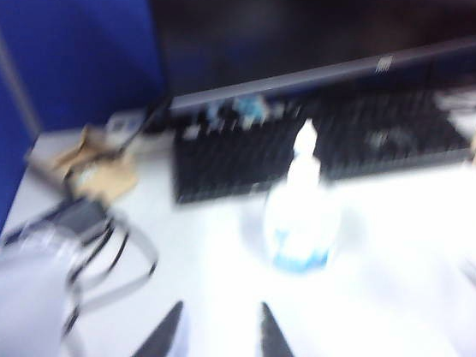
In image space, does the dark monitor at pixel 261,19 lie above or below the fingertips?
above
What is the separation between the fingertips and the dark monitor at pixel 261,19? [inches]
16.3 inches
